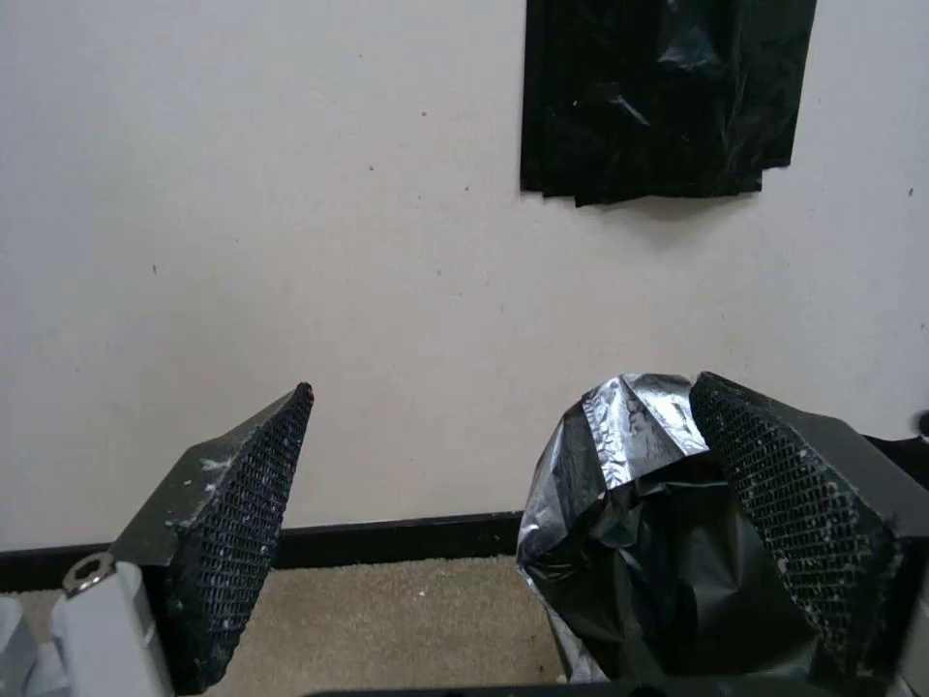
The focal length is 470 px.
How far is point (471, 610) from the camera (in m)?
0.64
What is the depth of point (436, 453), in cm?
65.4
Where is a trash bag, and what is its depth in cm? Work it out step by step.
Location: (663, 98)
Endpoints: (524, 102), (798, 102)
Size in pixels = 798 - 524 = 274 px
Real size ≈ 30.4 cm
Depth = focal length · real size / size in pixels = 470 · 30.4 / 274 = 52.1 cm
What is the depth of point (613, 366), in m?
0.62
